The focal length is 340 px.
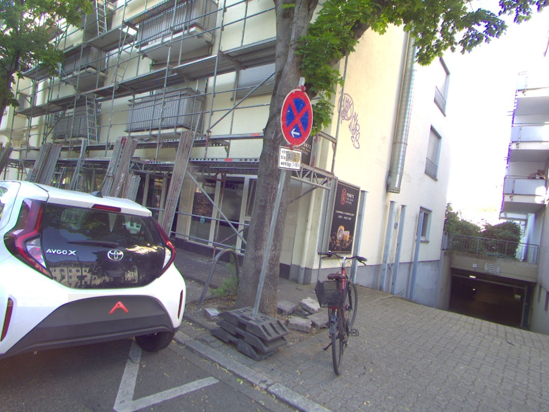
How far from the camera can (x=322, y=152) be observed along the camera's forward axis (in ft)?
24.6

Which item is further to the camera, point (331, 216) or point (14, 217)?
point (331, 216)

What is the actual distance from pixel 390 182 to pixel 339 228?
11.7ft

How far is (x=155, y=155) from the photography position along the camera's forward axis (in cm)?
1151

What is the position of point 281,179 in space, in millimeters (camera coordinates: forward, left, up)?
(4698, -98, 356)

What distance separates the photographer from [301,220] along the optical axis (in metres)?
7.69

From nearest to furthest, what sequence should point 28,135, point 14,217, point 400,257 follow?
point 14,217 → point 400,257 → point 28,135

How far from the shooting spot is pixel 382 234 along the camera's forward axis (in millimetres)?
10438

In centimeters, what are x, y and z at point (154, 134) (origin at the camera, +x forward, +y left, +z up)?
(1036, 367, 212)

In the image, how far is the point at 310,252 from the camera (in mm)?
7466

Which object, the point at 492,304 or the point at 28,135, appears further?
the point at 492,304

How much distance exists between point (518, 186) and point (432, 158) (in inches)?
289

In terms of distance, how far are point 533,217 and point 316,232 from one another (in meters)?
24.0

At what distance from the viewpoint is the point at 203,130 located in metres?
10.1

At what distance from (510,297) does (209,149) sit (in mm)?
34804

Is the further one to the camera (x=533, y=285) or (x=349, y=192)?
(x=533, y=285)

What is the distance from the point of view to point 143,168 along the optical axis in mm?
10529

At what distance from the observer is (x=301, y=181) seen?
5.93 m

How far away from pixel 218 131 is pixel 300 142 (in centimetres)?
623

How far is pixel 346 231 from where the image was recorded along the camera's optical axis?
25.8 ft

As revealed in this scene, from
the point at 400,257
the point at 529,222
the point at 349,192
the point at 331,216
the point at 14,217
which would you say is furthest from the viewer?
the point at 529,222

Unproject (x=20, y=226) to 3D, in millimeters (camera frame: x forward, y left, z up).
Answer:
(2451, 1882, -149)

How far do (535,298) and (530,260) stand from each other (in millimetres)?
5115
